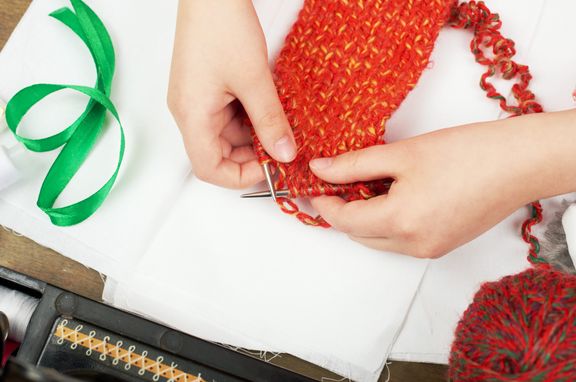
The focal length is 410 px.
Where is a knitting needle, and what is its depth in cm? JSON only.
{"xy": [286, 192], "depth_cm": 26.8}
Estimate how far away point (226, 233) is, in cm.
28.8
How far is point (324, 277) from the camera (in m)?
0.284
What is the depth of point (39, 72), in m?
0.306
